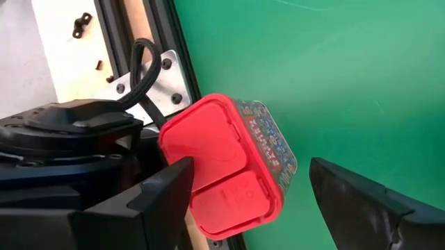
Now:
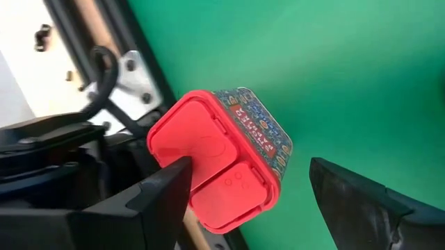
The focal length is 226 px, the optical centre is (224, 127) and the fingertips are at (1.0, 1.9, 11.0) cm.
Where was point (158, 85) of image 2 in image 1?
[189, 88]
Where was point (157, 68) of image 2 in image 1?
[191, 71]
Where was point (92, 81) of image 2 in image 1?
[123, 73]
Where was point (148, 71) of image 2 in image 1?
[182, 72]
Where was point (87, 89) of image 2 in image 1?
[116, 80]
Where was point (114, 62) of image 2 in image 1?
[157, 57]
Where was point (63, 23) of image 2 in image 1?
[106, 14]
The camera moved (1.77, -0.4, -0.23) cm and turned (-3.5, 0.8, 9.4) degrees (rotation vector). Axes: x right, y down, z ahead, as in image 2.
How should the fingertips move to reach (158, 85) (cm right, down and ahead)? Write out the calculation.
Match in image 1: (189, 88)
Lens distortion: small
With the camera's turn undone = (189, 88) rotated by (3.5, -0.8, -9.4) degrees = (178, 80)
Shift in x = 178 - 158 = 20 px
Pixels from centre = 178 - 224 = -46 px
Depth = (focal length × move right - pixels from centre × move ahead) / shift = (226 × 1.77 - (-46) × (-0.23)) / 20 = (400.02 - 10.58) / 20 = 389.44 / 20 = 19.5 cm
Right of the camera = (x - centre x) × depth / focal length = (158 - 224) × 19.5 / 226 = -5.7 cm
Down from the camera = (y - centre y) × depth / focal length = (85 - 127) × 19.5 / 226 = -3.6 cm
From the fingertips = (right, down, depth) - fingertips = (-5.7, -3.6, 19.5) - (1.0, 1.9, 11.0) = (-6.7, -5.5, 8.5) cm
Is that point where the fingertips would close? no
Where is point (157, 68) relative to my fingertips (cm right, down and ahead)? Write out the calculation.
Match in image 1: (191, 71)
Lens distortion: small
With the camera's turn undone = (191, 71) rotated by (3.5, -0.8, -9.4) degrees = (177, 63)
Shift in x = 177 - 157 = 20 px
Pixels from centre = 177 - 224 = -47 px
Depth = (focal length × move right - pixels from centre × move ahead) / shift = (226 × 1.77 - (-47) × (-0.23)) / 20 = (400.02 - 10.81) / 20 = 389.21 / 20 = 19.5 cm
Right of the camera = (x - centre x) × depth / focal length = (157 - 224) × 19.5 / 226 = -5.8 cm
Down from the camera = (y - centre y) × depth / focal length = (68 - 127) × 19.5 / 226 = -5.1 cm
From the fingertips = (right, down, depth) - fingertips = (-5.8, -5.1, 19.5) - (1.0, 1.9, 11.0) = (-6.8, -7.0, 8.5) cm
Is that point where the fingertips would close? no
